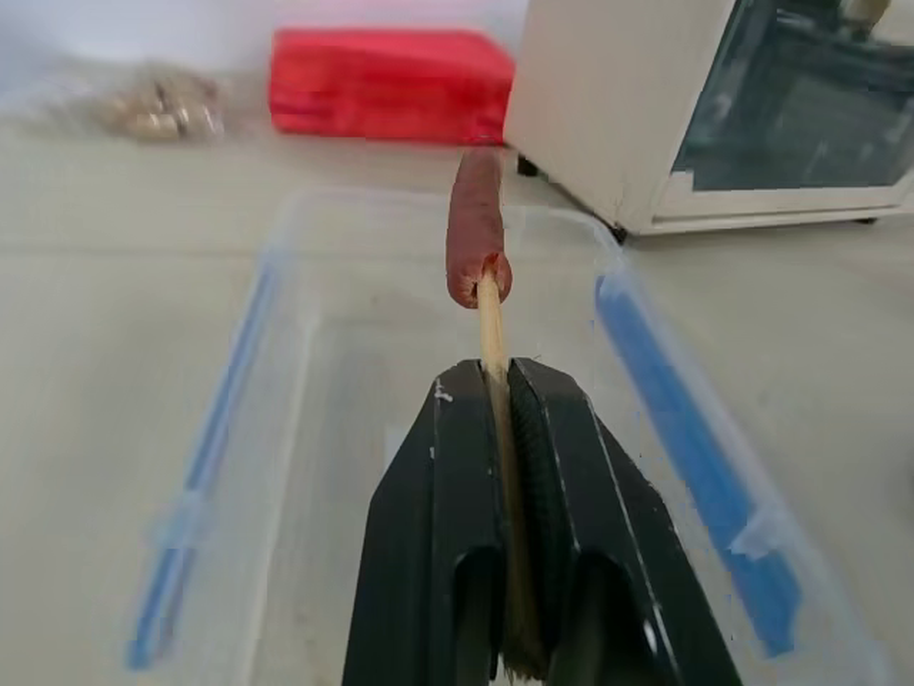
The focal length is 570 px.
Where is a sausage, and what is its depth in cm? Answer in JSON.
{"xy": [474, 246], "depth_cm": 12.4}
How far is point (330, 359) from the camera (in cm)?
24.4
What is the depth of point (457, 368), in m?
0.09
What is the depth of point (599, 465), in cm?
6.6
